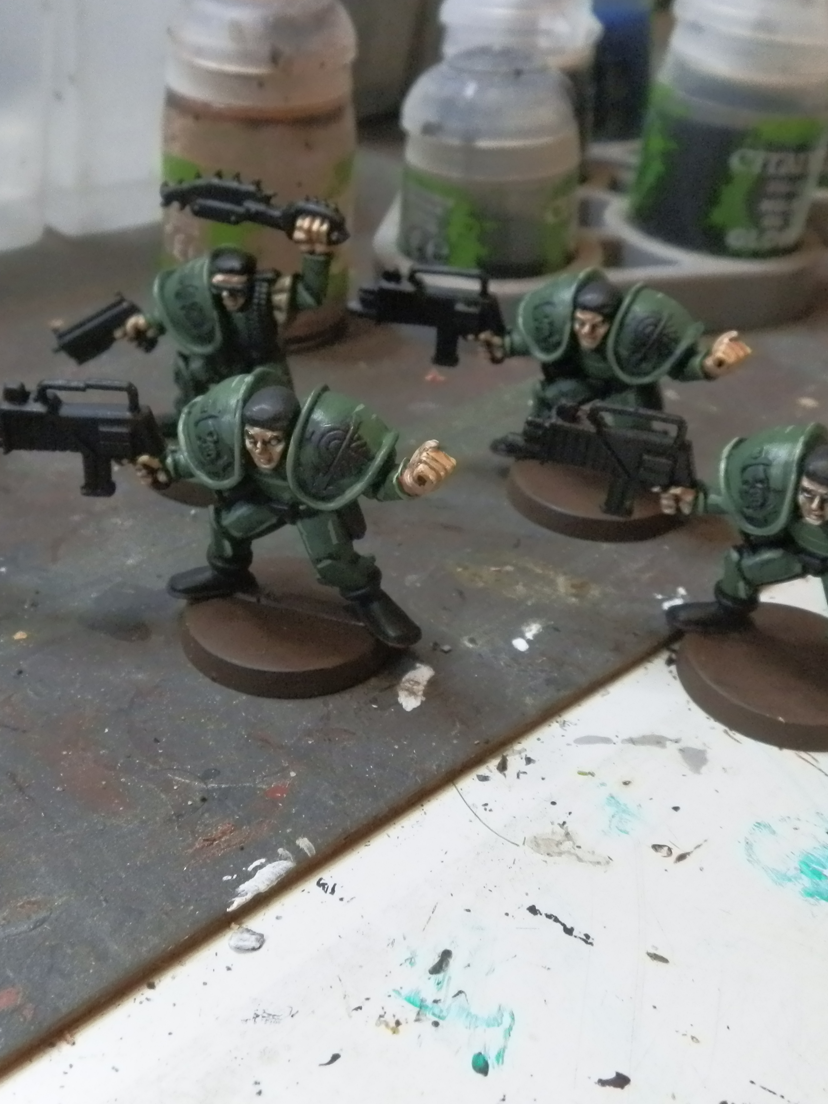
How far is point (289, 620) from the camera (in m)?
0.149
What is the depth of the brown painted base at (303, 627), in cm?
15.1
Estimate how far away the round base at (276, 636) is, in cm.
15.1
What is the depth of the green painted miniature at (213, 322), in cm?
17.6
